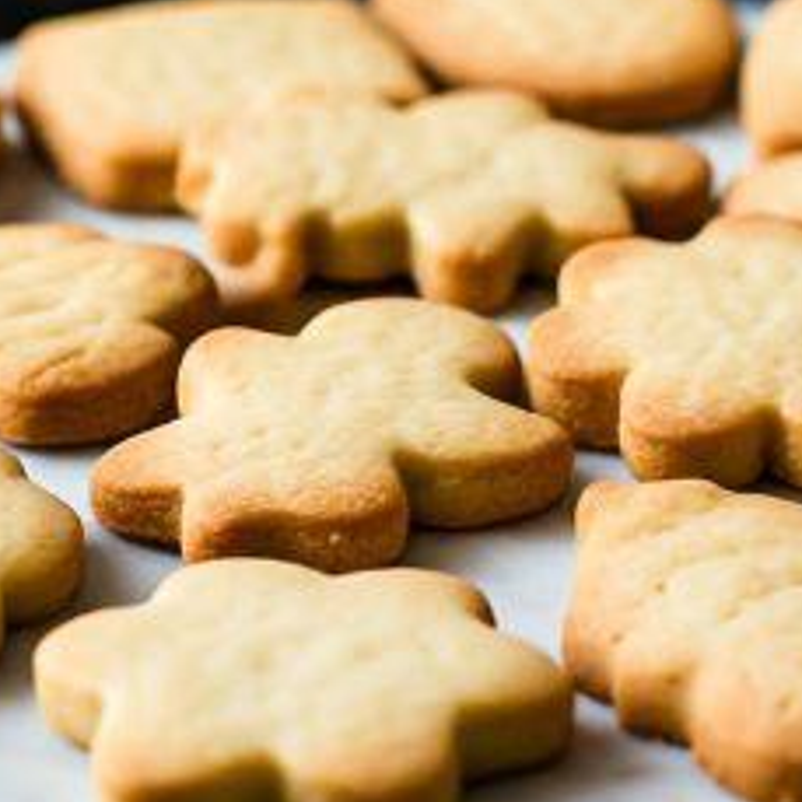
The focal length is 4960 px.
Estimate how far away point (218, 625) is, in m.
0.548
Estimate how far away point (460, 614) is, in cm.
55.3
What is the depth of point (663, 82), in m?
0.691
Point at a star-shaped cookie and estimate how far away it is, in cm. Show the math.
Position in the image: (429, 190)
Edge pixels: (183, 197), (702, 190)
Apparent size = sqrt((702 - 183)^2 + (197 - 190)^2) = 519 px
True size: about 6.8 cm
Distance = focal length * true size / apparent size = 4960 * 6.8 / 519 = 65.0 cm
